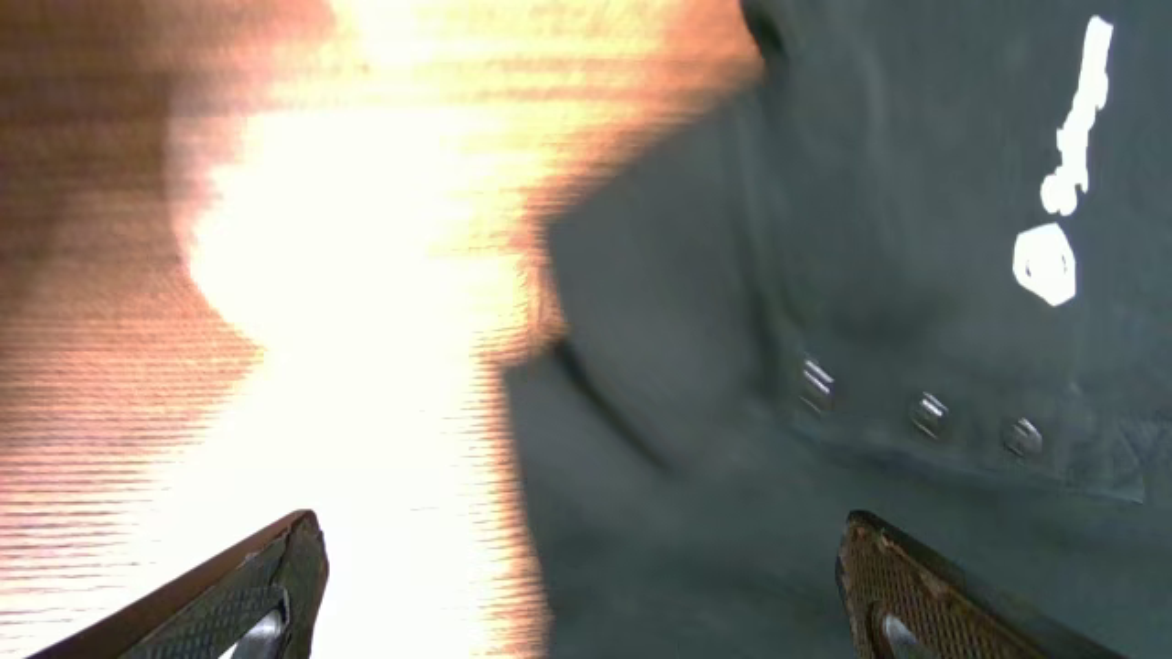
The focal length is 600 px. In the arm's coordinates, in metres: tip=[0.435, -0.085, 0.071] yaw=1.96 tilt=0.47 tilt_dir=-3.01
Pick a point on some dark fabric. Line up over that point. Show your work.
Dark fabric: pixel (799, 237)
Going straight down, the gripper lands at: (549, 441)
Gap right in the image ≈ 0.079 m
Gap up in the image ≈ 0.064 m
Image right, in the arm's axes = (cos(yaw), sin(yaw)) = (cos(1.96), sin(1.96)) = (-0.379, 0.925)
Image up, in the arm's axes = (-sin(yaw), cos(yaw)) = (-0.925, -0.379)
Move = gap right × image right + gap up × image up = 0.079 × (-0.379, 0.925) + 0.064 × (-0.925, -0.379) = (-0.089, 0.049) m
Target = tip + move = (0.435, -0.085) + (-0.089, 0.049) = (0.346, -0.036) m
Distance to move = √((-0.089)² + 0.049²) = 0.102 m
Lined up to begin with (within 0.02 m)? 0.102 ≥ 0.02, so no
